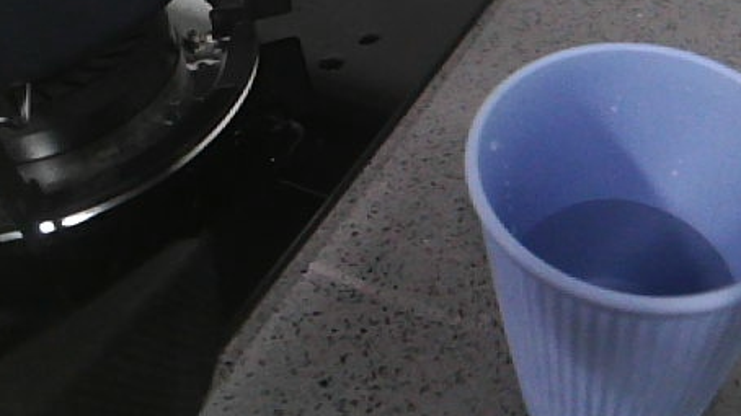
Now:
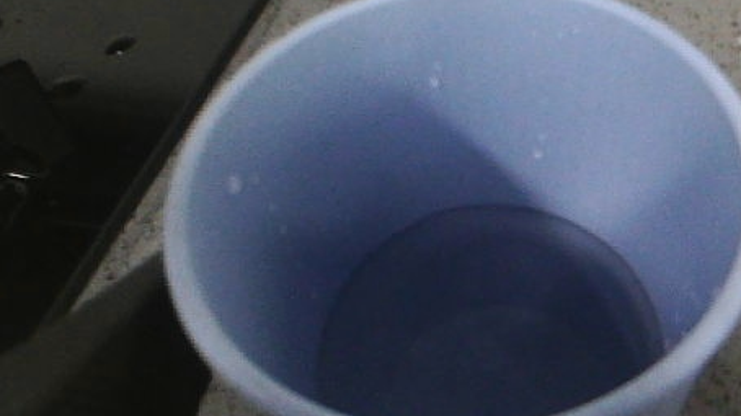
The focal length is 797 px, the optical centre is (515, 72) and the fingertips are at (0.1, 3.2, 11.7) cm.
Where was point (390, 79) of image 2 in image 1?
[587, 102]
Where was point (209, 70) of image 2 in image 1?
[430, 68]
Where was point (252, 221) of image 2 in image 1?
[500, 168]
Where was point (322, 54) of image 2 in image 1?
[550, 79]
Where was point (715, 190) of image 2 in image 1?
out of view
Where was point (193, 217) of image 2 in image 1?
[481, 157]
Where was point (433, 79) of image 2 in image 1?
[614, 107]
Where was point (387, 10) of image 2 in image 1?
[593, 57]
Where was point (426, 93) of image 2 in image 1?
[608, 116]
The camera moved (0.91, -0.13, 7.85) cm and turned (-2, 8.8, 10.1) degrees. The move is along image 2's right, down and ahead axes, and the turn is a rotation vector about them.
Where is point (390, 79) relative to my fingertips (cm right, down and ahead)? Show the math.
Match in image 1: (587, 102)
Lens distortion: small
With the camera's turn undone = (587, 102) rotated by (2, -8.8, -10.1) degrees = (467, 72)
Parallax in x = 467 - 390 = 77 px
Pixels from centre = 467 - 515 = -48 px
Depth = (focal length * move right - pixels from centre * move ahead) / parallax = (797 * 0.91 - (-48) * 7.85) / 77 = (725.27 - (-376.8)) / 77 = 1102.07 / 77 = 14.3 cm
Right of the camera = (x - centre x) * depth / focal length = (390 - 515) * 14.3 / 797 = -2.2 cm
Down from the camera = (y - centre y) * depth / focal length = (79 - 72) * 14.3 / 797 = 0.1 cm
Offset = (right, down, depth) - fingertips = (-2.2, 0.1, 14.3) - (0.1, 3.2, 11.7) = (-2.3, -3.1, 2.6) cm
Is that point where the fingertips would close? no
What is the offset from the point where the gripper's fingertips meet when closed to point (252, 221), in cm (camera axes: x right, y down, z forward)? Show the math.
Match in image 1: (500, 168)
Lens distortion: small
With the camera's turn undone = (500, 168) rotated by (2, -8.8, -10.1) degrees = (392, 153)
Parallax in x = 392 - 252 = 140 px
Pixels from centre = 392 - 515 = -123 px
Depth = (focal length * move right - pixels from centre * move ahead) / parallax = (797 * 0.91 - (-123) * 7.85) / 140 = (725.27 - (-965.55)) / 140 = 1690.82 / 140 = 12.1 cm
Right of the camera = (x - centre x) * depth / focal length = (252 - 515) * 12.1 / 797 = -4.0 cm
Down from the camera = (y - centre y) * depth / focal length = (221 - 72) * 12.1 / 797 = 2.3 cm
Offset = (right, down, depth) - fingertips = (-4.0, 2.3, 12.1) - (0.1, 3.2, 11.7) = (-4.1, -0.9, 0.4) cm
Is that point where the fingertips would close? maybe
